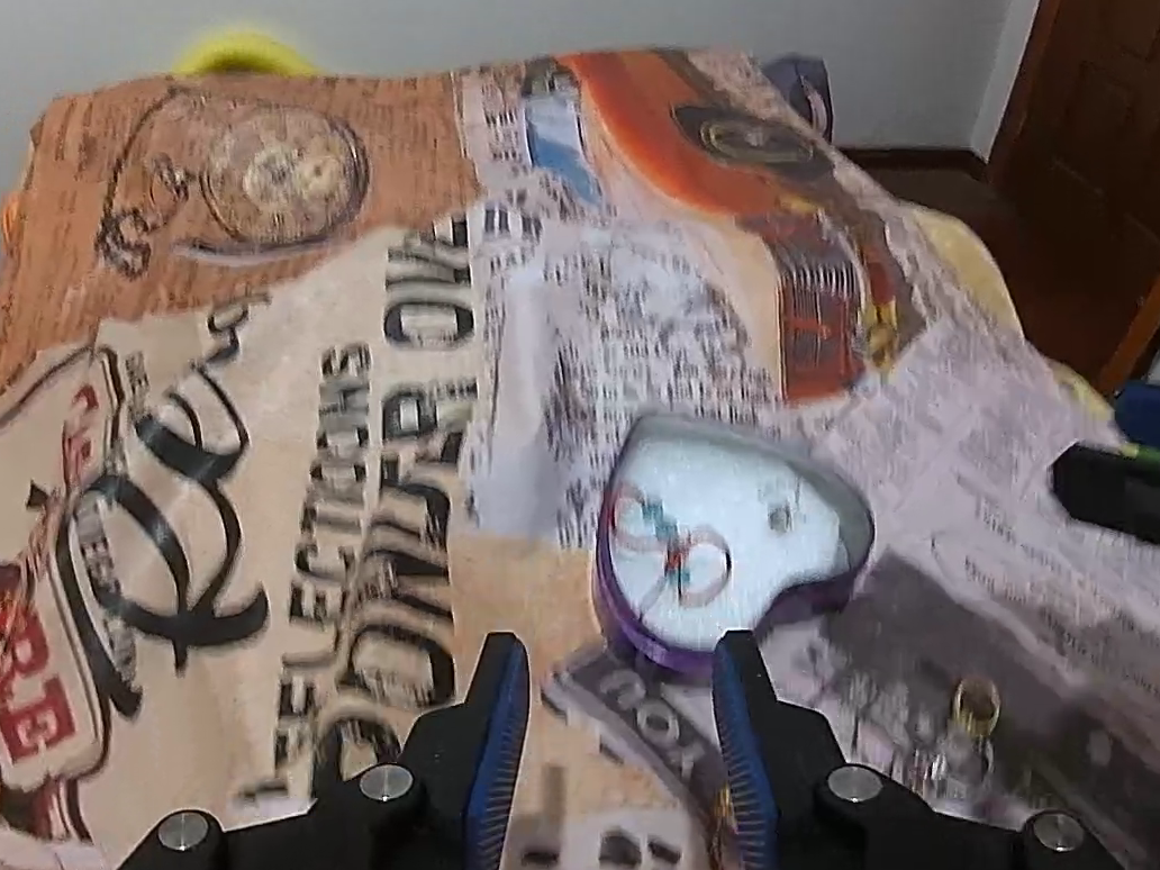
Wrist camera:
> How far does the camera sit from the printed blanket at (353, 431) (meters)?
Approx. 0.273 meters
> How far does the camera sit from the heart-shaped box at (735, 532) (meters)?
Approx. 0.239 meters
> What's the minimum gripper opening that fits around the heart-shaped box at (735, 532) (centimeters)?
Approx. 9.4 centimeters
